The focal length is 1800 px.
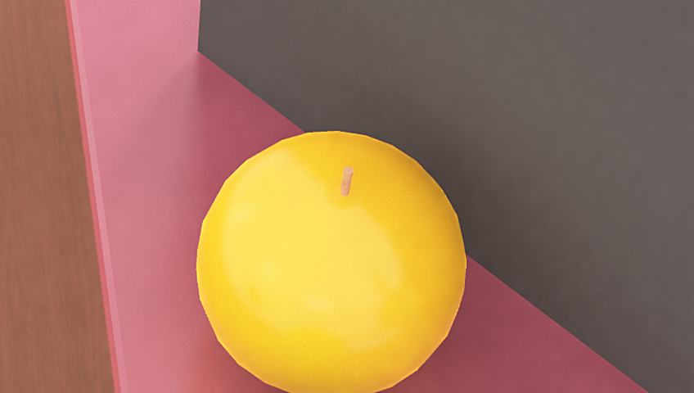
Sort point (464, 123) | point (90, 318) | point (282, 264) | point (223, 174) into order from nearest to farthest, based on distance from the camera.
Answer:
point (282, 264) → point (464, 123) → point (223, 174) → point (90, 318)

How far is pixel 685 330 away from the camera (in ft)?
1.70

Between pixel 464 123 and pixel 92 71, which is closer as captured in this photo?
pixel 464 123

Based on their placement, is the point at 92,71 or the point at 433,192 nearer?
the point at 433,192

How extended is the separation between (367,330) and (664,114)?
9.8 cm

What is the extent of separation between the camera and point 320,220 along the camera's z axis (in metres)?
0.49

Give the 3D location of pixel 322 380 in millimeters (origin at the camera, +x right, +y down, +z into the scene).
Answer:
(-7, 51, 498)

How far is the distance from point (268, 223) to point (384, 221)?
3.2 centimetres

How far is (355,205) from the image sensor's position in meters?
0.49

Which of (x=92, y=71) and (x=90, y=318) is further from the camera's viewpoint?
(x=90, y=318)

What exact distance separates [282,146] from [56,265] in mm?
1153

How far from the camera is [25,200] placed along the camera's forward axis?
167.3cm

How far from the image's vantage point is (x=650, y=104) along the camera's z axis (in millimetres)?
470

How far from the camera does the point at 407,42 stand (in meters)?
0.53

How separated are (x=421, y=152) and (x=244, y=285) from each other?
90 millimetres

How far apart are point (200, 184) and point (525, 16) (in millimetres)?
140

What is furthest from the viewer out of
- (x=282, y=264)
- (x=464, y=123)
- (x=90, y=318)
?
(x=90, y=318)

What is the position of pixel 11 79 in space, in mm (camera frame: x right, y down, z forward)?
(-326, -113, 1754)

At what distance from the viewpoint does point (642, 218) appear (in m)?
0.50

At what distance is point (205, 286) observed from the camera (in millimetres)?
506

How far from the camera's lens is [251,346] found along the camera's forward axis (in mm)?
497

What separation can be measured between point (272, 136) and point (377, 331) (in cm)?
12.2

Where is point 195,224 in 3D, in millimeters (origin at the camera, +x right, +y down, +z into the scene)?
(-48, 9, 567)
